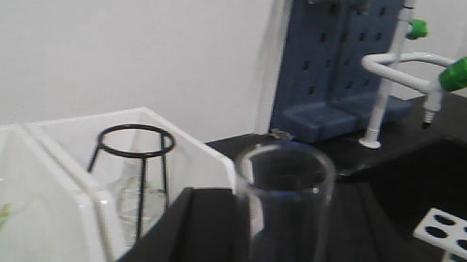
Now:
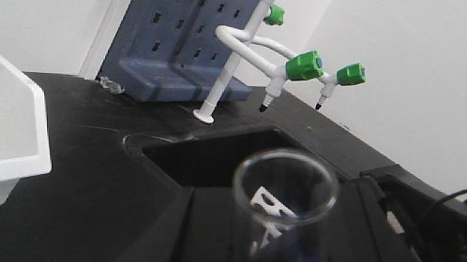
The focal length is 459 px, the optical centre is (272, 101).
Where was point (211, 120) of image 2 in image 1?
[378, 144]
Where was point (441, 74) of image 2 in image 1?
out of view
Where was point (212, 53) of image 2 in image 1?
[364, 80]
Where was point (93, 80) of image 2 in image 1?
[266, 133]
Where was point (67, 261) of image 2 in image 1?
out of view
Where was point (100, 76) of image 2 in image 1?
[271, 129]
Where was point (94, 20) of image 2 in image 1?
[256, 83]
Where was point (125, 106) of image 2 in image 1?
hidden
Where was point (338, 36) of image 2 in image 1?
out of view
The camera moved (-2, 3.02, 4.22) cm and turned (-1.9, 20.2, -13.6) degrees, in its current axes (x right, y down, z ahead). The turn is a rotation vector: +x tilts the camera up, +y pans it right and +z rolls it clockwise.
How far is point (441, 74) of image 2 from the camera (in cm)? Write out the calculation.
Match in image 1: out of view, so can't triangulate
Estimated depth ~ 138.1 cm
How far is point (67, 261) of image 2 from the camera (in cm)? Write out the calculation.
Match in image 1: out of view, so can't triangulate
Estimated depth ~ 41.5 cm
